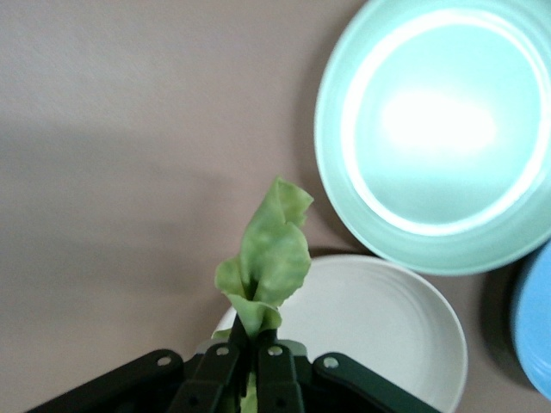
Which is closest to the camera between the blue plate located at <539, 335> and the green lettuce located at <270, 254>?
The green lettuce
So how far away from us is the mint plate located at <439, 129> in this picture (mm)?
Approximately 228 millimetres
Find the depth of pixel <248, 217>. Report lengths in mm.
Approximately 241 millimetres
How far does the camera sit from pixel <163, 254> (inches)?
Approximately 9.6 inches
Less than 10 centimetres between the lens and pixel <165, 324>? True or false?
False
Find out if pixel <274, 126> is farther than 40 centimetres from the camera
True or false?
False
